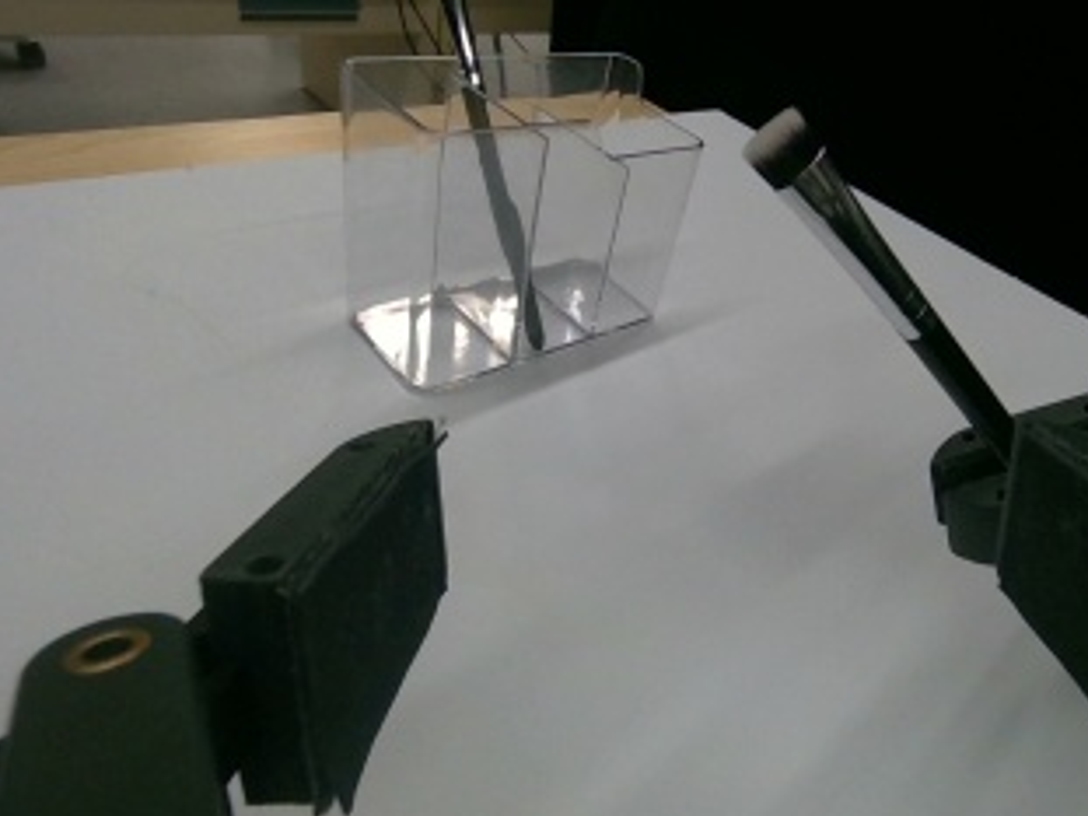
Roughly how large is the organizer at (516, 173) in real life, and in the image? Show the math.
Real span ≈ 13.1 cm
Edge pixels: (348, 223), (681, 216)
Span in the image = √((681 − 348)² + (223 − 216)²) = 333 px
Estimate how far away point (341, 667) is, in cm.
7.0
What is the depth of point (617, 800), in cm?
18.9
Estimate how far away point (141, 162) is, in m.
0.394
